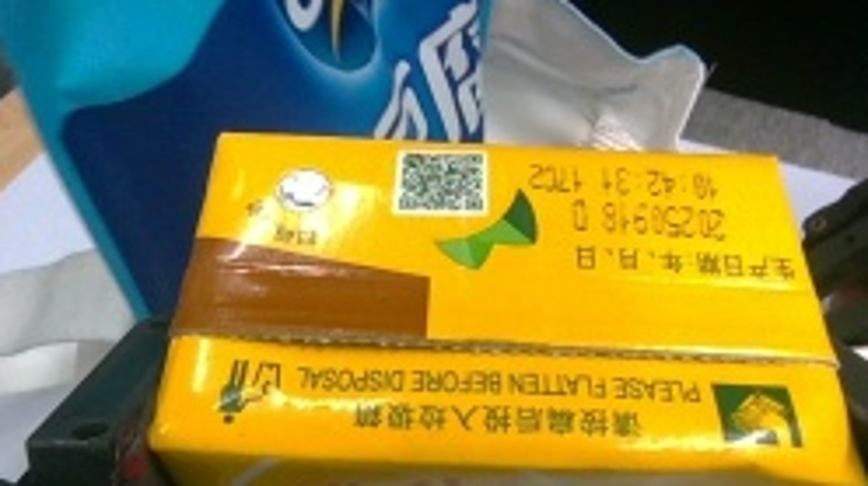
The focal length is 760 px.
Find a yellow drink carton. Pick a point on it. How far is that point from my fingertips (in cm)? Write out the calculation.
Where the fingertips would meet: at (463, 380), depth ≈ 11.4 cm
Yellow drink carton: at (505, 442), depth ≈ 7.2 cm
Forward = object depth - fingertip depth = 7.2 - 11.4 = -4.2 cm
Right of the fingertips ≈ 0.0 cm
Down from the fingertips ≈ 0.3 cm
Distance = √(forward² + right² + down²) = √((-4.2)² + 0.0² + 0.3²) = 4.2 cm
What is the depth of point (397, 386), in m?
0.074
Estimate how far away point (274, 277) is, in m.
0.080
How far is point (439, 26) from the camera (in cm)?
20.6
